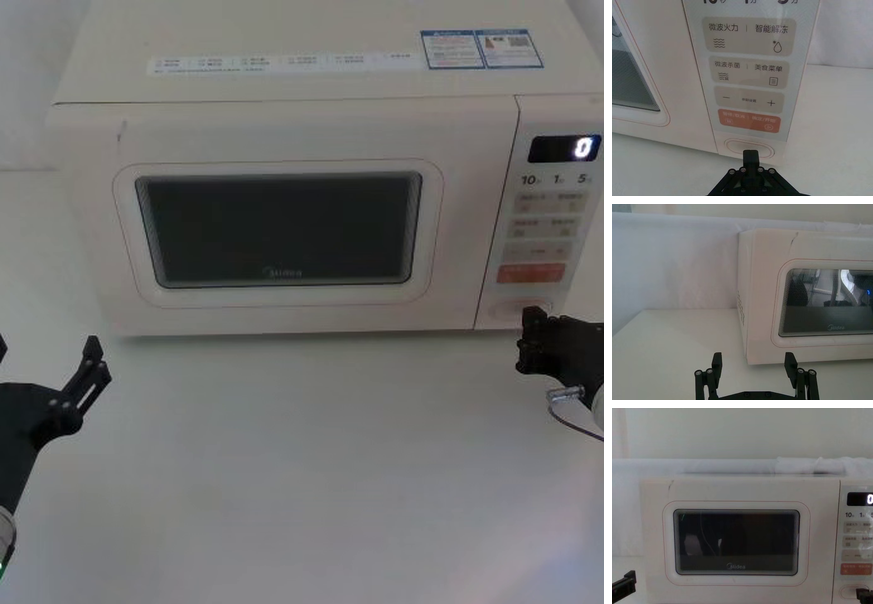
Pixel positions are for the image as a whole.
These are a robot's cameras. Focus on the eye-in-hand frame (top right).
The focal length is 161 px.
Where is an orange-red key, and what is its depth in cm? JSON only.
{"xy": [749, 120], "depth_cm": 15.1}
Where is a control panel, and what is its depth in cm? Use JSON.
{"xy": [748, 73], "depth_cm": 11.8}
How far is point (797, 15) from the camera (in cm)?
8.8
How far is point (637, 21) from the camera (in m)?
0.11
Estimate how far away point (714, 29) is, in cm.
10.3
